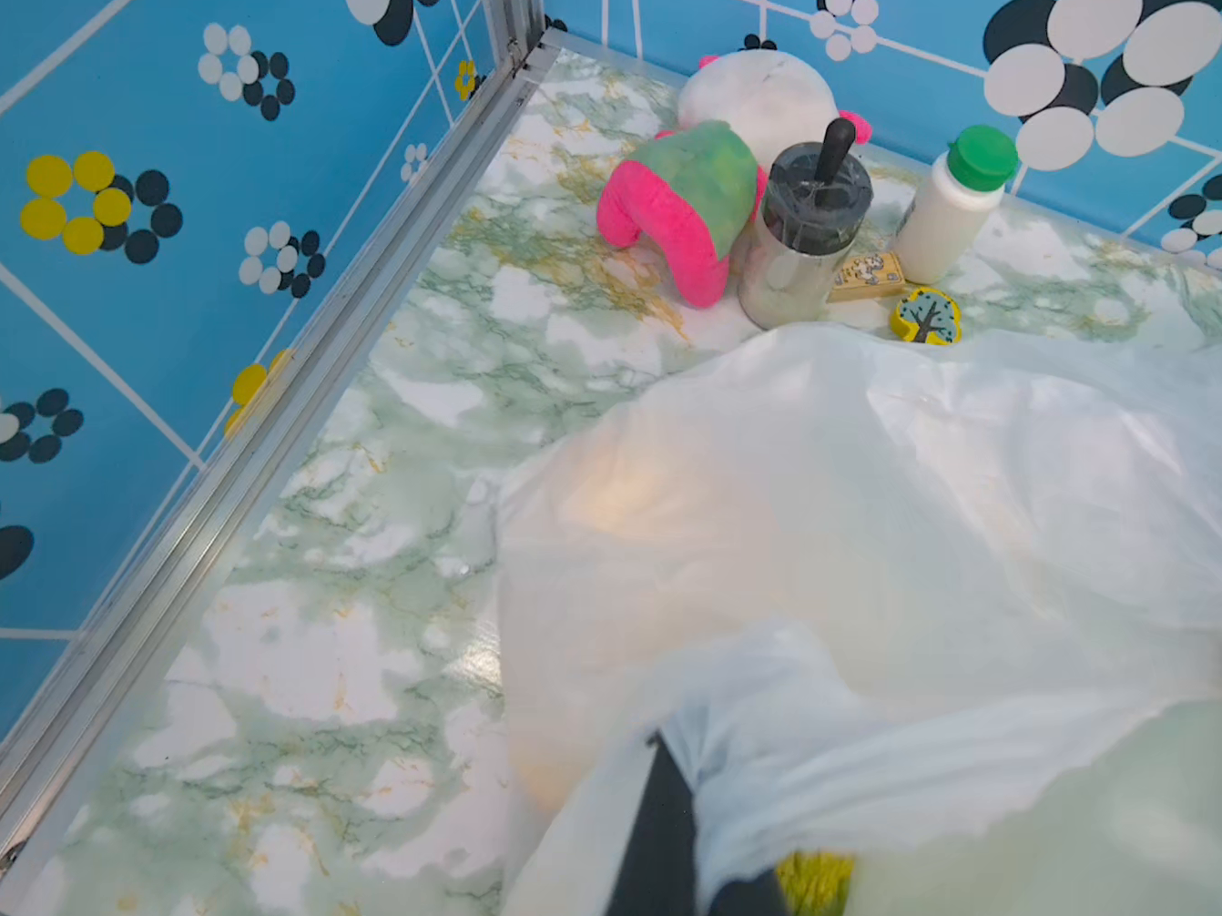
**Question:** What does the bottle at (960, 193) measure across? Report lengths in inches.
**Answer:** Around 1.8 inches

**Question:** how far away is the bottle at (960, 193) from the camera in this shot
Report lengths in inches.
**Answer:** Around 15.8 inches

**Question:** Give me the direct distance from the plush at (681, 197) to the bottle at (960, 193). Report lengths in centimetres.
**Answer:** Around 18.2 centimetres

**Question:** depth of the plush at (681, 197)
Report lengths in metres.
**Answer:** Around 0.393 metres

